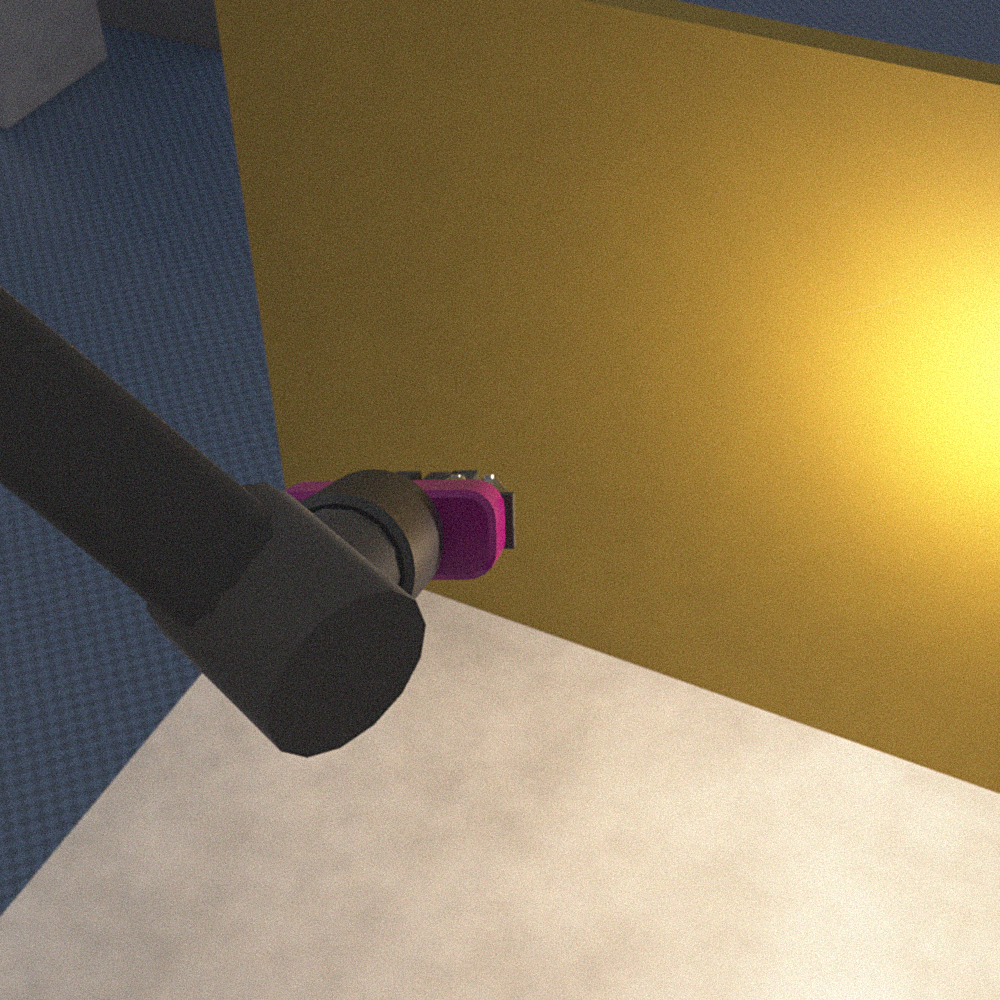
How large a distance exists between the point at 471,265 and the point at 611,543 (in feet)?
0.72

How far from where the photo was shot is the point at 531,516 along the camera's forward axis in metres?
1.08

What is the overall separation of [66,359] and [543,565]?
0.68 meters

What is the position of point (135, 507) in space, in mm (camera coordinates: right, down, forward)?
(-103, 2, 447)

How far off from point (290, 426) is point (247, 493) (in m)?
0.68

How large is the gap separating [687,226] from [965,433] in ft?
0.63

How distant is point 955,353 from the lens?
33.34 inches

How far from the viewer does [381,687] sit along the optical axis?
1.548 feet

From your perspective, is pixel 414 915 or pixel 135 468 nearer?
pixel 135 468

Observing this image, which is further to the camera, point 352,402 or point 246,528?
point 352,402

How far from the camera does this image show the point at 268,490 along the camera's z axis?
481 millimetres

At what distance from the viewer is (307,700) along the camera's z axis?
44.9 centimetres

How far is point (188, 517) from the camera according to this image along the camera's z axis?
17.71 inches

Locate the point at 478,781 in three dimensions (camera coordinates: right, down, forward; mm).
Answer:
(-14, 189, 1059)

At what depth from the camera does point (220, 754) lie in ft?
3.54

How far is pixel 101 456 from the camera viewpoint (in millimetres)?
446

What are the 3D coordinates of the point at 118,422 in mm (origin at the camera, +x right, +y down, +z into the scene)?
(-109, -22, 451)

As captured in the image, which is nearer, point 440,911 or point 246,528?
point 246,528

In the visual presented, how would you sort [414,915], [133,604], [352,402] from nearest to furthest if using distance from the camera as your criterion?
[414,915] < [352,402] < [133,604]

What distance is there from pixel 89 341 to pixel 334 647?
91.99 inches

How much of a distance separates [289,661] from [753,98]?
0.49 m

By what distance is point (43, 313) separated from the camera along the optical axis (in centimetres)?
273.0

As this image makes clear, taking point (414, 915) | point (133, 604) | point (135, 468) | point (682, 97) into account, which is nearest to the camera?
point (135, 468)
